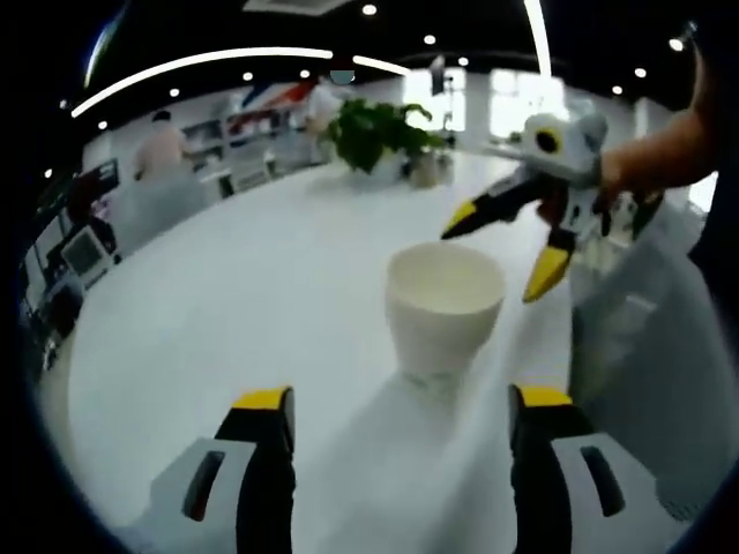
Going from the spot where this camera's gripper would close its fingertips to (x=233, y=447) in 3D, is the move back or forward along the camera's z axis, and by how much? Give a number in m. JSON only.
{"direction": "back", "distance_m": 0.068}

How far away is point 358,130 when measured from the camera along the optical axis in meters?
0.598

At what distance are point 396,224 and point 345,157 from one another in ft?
1.252

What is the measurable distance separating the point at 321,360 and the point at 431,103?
632.1 centimetres

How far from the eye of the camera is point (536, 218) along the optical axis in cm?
53.3

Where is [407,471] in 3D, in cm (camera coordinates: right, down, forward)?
(0.9, 13.6, 14.1)

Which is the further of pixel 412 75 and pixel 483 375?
pixel 412 75

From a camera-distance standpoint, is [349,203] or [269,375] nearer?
[269,375]

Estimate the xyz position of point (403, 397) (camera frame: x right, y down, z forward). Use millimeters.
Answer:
(8, 97, 194)

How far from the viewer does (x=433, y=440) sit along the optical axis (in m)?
0.161

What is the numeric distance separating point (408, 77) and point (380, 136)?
6.150 metres

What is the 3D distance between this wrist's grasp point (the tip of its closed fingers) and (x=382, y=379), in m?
0.093

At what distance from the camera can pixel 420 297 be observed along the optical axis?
13.9 cm

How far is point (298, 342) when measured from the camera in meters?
0.245

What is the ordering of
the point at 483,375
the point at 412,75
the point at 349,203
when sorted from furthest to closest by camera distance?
the point at 412,75
the point at 349,203
the point at 483,375

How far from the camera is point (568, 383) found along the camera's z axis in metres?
0.187

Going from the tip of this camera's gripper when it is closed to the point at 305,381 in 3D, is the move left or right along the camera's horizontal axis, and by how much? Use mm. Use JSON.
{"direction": "left", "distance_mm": 80}

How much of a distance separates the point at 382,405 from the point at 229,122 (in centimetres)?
559.2

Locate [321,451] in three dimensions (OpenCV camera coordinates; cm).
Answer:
(-5.6, 12.9, 15.2)

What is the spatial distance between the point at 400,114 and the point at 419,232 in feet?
1.364

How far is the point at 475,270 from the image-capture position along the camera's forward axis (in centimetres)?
15.3

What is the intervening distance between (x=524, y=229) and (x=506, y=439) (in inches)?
17.71

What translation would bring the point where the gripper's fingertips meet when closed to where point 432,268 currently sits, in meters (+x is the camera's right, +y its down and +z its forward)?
(0.027, -0.060, 0.032)

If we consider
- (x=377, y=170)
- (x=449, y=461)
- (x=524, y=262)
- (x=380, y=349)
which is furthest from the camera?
(x=377, y=170)

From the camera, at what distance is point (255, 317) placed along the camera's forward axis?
0.273 m

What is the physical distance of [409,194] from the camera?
66.6cm

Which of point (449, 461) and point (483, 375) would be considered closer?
point (449, 461)
